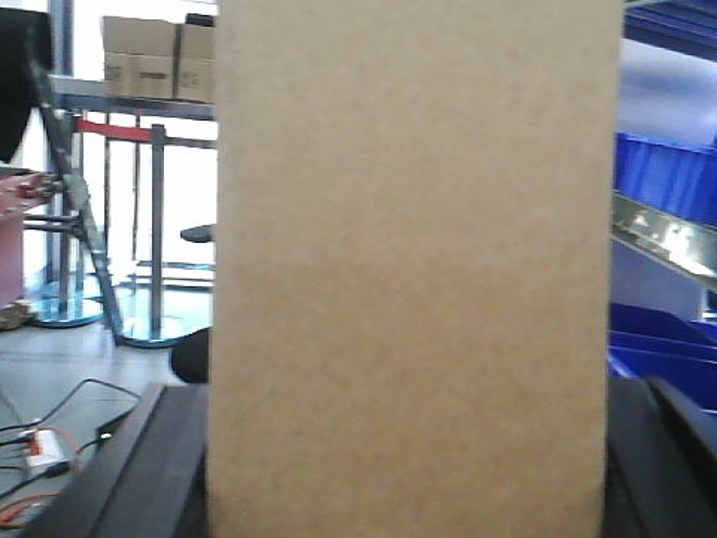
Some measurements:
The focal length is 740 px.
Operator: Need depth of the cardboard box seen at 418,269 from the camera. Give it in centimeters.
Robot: 8.5
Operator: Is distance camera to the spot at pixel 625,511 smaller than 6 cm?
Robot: Nope
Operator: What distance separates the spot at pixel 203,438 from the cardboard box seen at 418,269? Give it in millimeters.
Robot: 34
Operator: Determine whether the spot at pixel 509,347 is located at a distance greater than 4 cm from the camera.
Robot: Yep
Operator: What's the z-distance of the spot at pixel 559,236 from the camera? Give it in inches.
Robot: 3.3
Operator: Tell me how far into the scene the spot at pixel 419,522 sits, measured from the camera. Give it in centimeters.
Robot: 8.6
